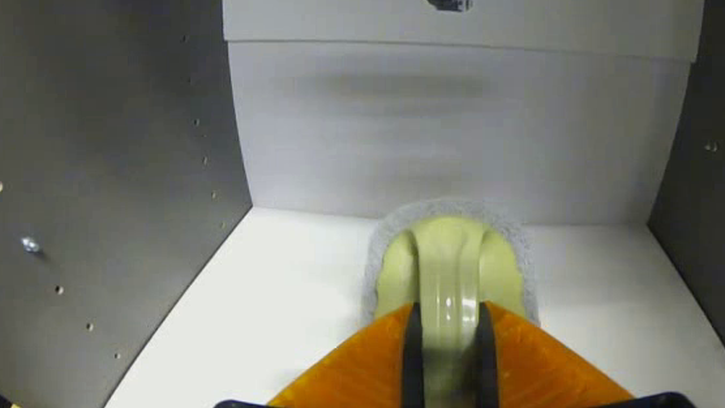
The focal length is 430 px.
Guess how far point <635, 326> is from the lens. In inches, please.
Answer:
8.8
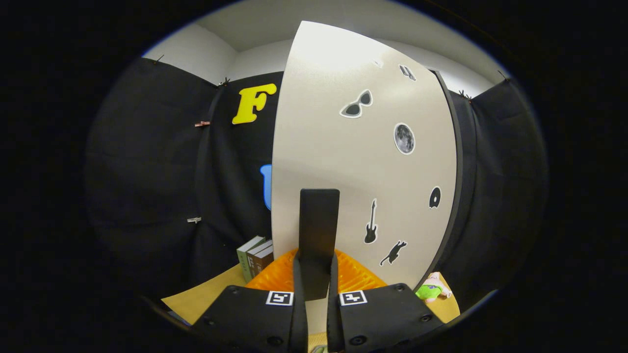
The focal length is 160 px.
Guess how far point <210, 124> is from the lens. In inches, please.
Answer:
34.1
